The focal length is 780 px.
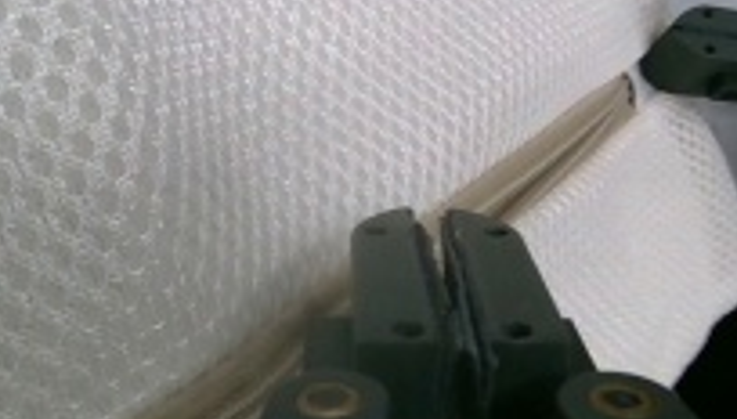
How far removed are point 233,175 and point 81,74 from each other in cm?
2.8

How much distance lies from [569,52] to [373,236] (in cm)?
12.2

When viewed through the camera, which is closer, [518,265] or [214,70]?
[518,265]

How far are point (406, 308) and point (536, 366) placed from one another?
0.050ft

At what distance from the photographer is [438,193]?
0.163 metres

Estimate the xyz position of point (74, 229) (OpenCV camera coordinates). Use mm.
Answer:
(-40, 3, 105)

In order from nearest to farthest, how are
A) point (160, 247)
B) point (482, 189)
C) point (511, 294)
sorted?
point (511, 294) → point (160, 247) → point (482, 189)

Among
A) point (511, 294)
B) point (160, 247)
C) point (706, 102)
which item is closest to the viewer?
point (511, 294)

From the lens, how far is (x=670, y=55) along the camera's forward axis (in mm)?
234

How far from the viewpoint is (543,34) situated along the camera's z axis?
0.199 metres

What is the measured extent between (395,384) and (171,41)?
66mm

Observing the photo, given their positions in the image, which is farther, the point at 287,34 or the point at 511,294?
the point at 287,34

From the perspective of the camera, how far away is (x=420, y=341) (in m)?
0.079

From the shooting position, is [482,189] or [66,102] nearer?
[66,102]

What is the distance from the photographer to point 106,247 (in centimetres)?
10.8

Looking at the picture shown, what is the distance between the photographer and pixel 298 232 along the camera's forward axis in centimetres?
12.2

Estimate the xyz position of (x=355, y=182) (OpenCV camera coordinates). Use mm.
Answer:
(-2, -5, 143)

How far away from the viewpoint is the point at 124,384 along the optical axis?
9.0 centimetres

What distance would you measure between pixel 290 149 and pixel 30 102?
4.4cm

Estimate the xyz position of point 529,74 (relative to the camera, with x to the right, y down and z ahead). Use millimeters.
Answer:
(39, -33, 192)

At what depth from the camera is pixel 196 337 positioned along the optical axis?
9.7cm

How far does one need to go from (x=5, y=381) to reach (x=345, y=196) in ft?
0.206

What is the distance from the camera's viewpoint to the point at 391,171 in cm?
15.1
